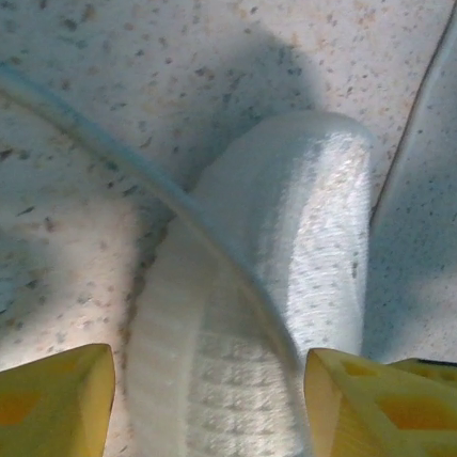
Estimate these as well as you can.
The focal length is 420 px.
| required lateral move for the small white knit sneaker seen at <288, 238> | right |
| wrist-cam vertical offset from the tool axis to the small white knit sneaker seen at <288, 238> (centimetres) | 2 up |
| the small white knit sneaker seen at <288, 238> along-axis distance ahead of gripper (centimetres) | 2 |
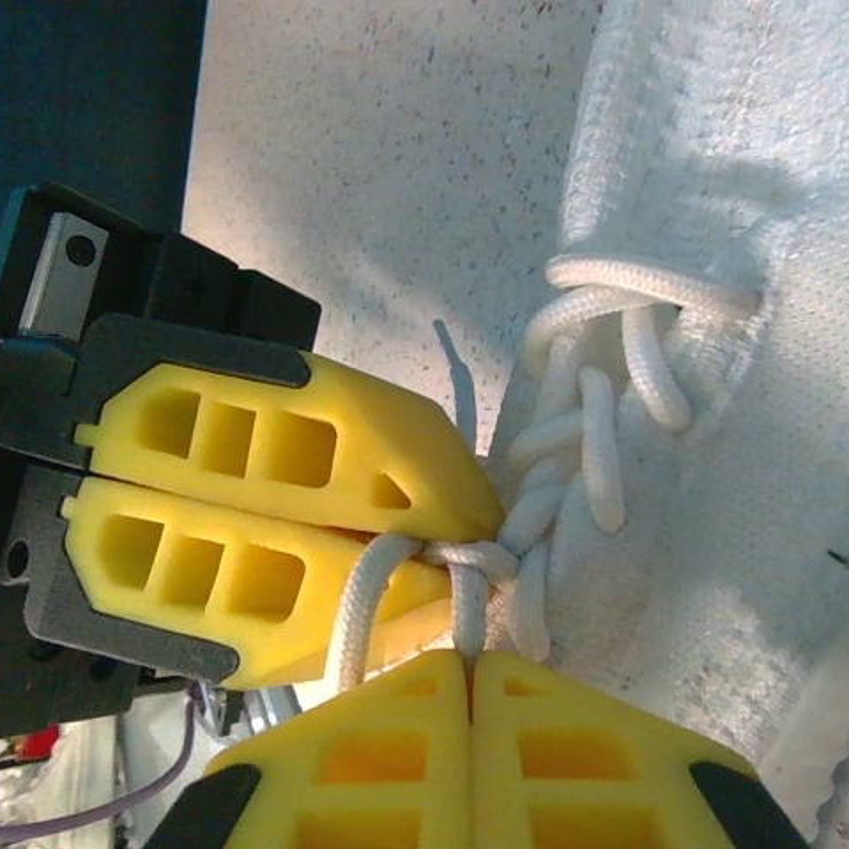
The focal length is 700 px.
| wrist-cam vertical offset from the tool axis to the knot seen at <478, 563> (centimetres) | 1 up |
